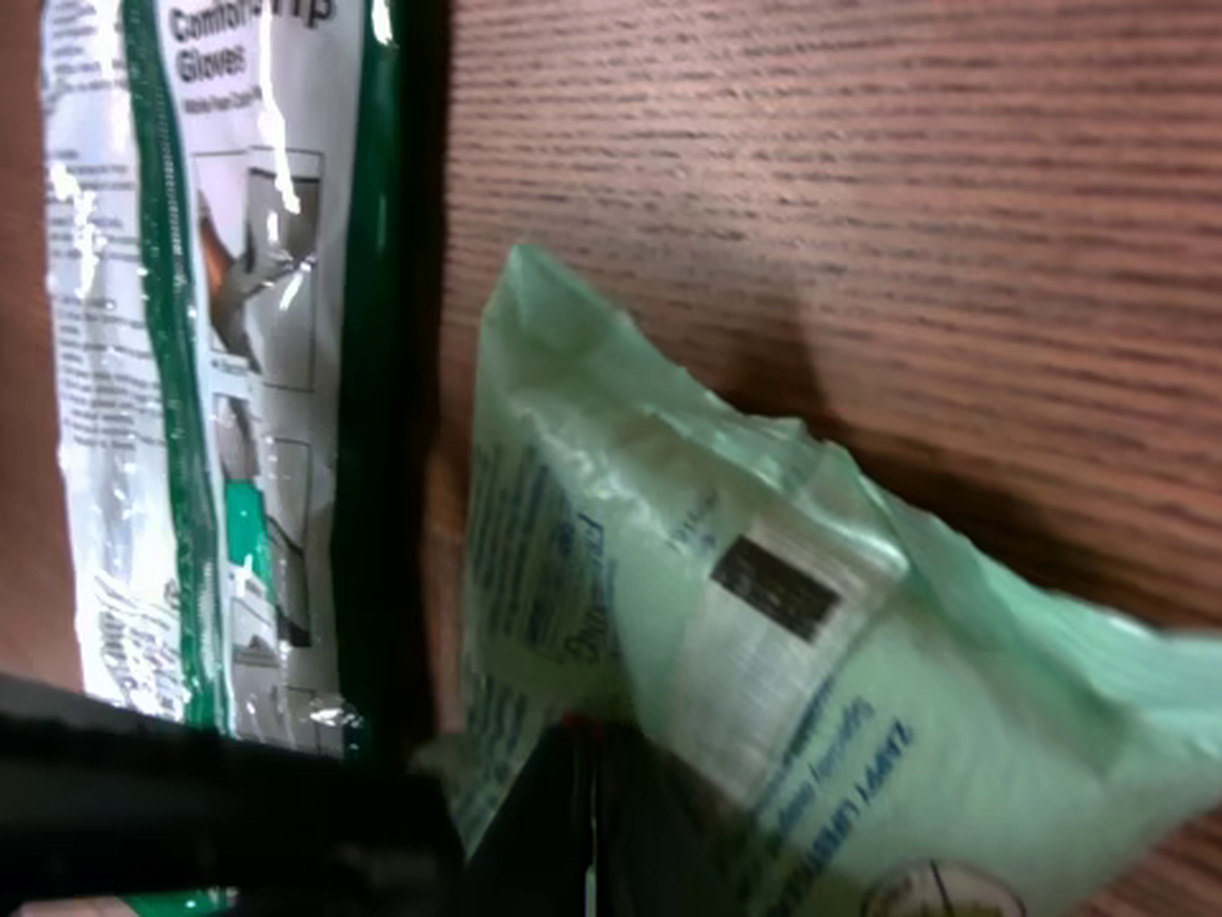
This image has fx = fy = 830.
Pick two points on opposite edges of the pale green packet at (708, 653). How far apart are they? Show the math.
Physical size ~ 7.7 cm
Edge pixels: (468, 526), (1119, 870)
Apparent size = sqrt((1119 - 468)**2 + (870 - 526)**2) = 736 px
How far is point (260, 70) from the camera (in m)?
0.136
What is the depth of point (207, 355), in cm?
17.2
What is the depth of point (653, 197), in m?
0.110
